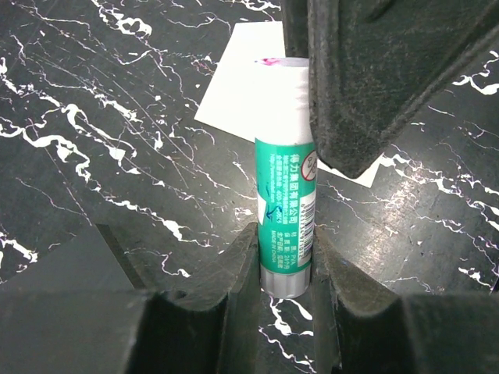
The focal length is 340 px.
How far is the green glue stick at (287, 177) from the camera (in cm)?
10.6
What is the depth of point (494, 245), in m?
0.39
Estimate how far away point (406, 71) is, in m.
0.07
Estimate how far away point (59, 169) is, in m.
0.38
